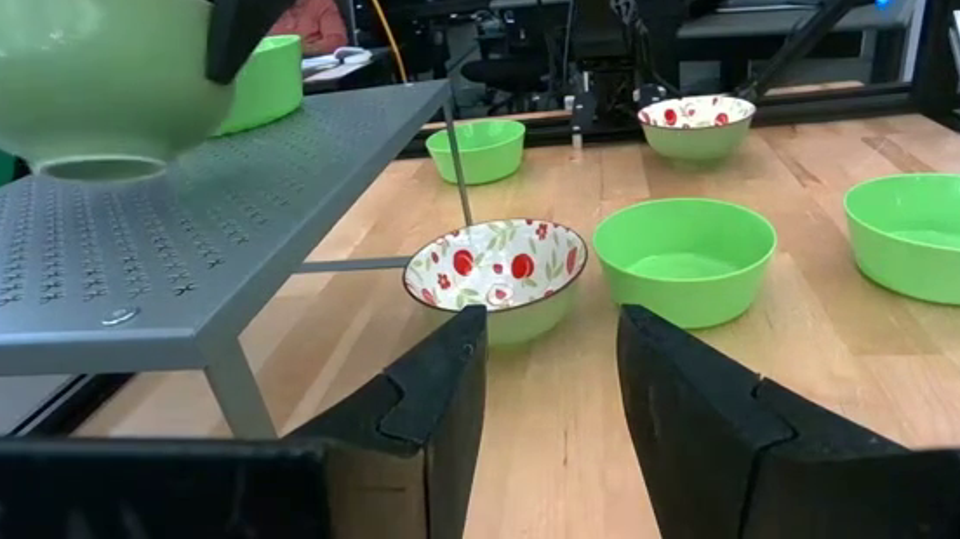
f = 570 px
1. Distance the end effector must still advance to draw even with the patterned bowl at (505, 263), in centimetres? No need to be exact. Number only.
30
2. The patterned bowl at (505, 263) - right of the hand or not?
nope
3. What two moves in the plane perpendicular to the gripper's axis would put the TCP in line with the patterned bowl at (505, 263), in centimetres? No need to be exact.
1 to the left, 11 down
